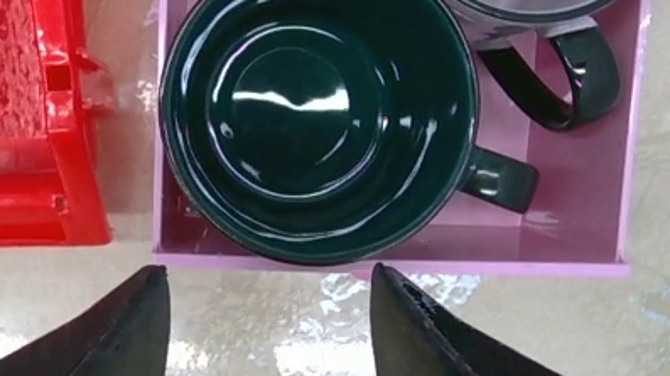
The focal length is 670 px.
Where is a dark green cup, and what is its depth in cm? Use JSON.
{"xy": [319, 88], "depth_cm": 24.1}
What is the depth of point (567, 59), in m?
0.191
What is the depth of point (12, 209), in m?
0.225
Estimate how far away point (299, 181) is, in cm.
24.1
